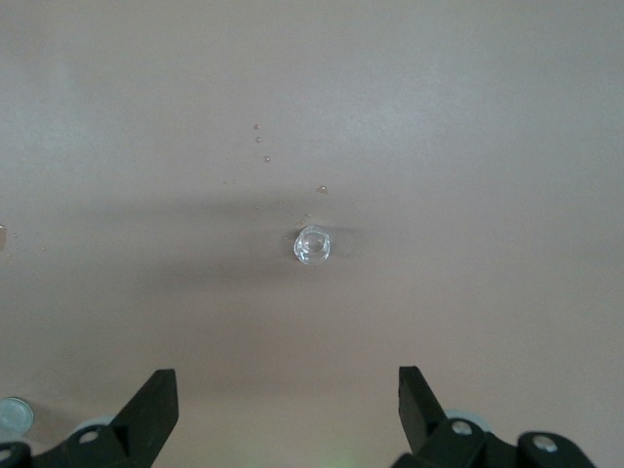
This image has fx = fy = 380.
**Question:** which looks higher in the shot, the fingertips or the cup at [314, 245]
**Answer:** the cup at [314, 245]

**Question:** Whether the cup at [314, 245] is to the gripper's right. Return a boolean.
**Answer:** true

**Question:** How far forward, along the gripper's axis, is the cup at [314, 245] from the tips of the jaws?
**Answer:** ~17.1 in

